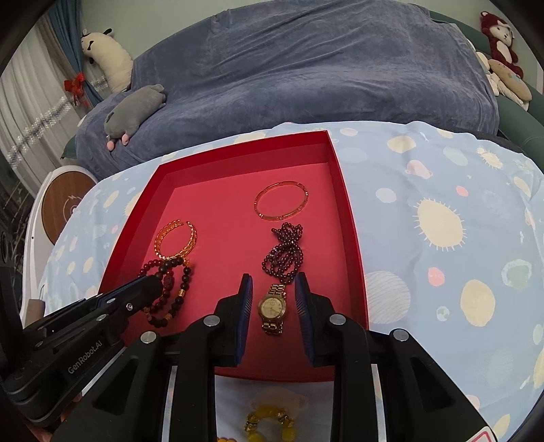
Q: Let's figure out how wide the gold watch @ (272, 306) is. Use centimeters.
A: 2.2 centimeters
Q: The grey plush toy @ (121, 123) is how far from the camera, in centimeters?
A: 78.7 centimeters
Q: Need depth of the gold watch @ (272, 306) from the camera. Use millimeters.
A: 153 millimeters
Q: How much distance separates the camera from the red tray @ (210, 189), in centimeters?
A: 28.0 centimeters
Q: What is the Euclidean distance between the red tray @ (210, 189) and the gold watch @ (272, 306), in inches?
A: 7.5 inches
